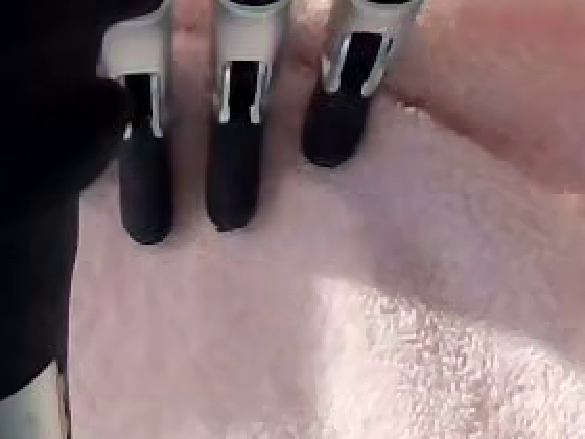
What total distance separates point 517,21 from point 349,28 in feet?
0.167

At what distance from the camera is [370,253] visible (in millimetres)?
173

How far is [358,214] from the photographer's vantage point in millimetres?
171

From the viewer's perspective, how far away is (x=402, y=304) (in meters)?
0.175

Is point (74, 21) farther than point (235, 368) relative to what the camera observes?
No

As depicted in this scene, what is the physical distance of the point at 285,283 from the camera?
0.170 meters

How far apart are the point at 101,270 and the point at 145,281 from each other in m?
0.012

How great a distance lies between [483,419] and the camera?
6.96 inches

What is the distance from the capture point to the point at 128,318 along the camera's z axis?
0.162 metres

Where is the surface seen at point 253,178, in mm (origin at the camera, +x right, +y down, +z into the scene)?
(-10, -10, 157)

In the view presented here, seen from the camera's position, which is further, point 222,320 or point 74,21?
point 222,320

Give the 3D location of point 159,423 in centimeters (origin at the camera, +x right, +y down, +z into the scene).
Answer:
(-3.5, 5.4, 16.3)

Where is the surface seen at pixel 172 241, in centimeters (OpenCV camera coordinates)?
(-3.1, 0.5, 16.2)

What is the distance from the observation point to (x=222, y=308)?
167 mm

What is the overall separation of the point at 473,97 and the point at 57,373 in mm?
133

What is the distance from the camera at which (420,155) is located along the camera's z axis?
17.1 centimetres

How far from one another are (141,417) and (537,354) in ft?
0.338

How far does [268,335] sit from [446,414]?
0.049 m

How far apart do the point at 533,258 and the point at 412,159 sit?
3.9 centimetres

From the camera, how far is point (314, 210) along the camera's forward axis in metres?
0.169
